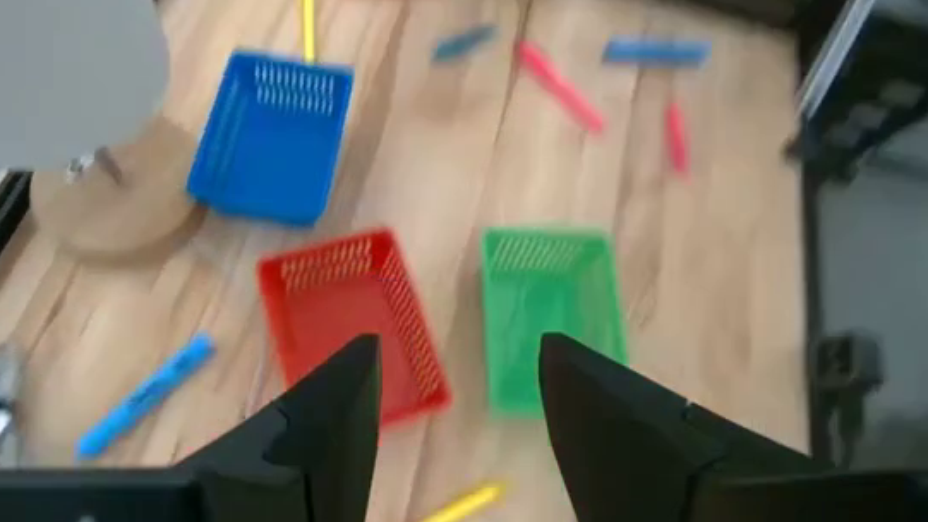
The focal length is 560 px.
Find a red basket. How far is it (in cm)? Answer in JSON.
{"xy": [335, 285], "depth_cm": 49.1}
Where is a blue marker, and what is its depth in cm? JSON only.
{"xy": [182, 364], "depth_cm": 43.9}
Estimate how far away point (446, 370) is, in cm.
47.6
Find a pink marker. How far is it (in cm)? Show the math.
Pixel: (534, 60)
Edges: (519, 44), (599, 129)
Size in the image = √((599 - 519)² + (129 - 44)²) = 117 px
Real size ≈ 13.1 cm
Depth = focal length · real size / size in the image = 560 · 13.1 / 117 = 62.7 cm
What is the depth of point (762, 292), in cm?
54.3
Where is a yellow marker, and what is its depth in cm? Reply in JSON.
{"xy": [453, 512], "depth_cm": 42.8}
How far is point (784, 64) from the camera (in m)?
0.667
